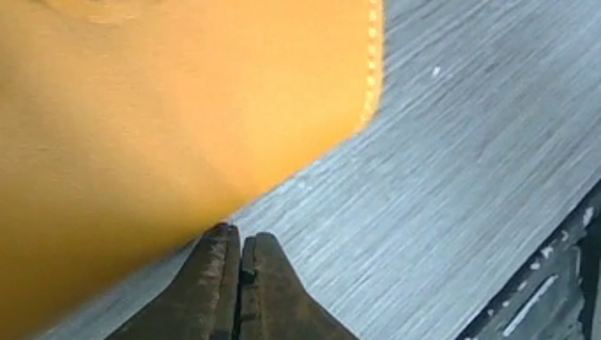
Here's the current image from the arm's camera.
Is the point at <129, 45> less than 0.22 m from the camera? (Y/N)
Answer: Y
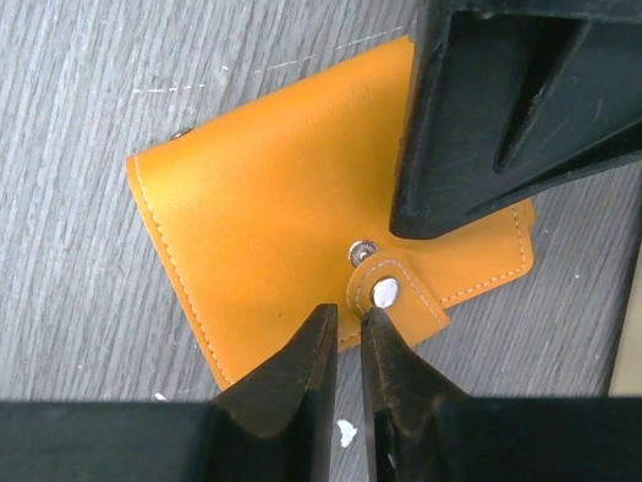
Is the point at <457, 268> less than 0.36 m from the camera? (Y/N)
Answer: Y
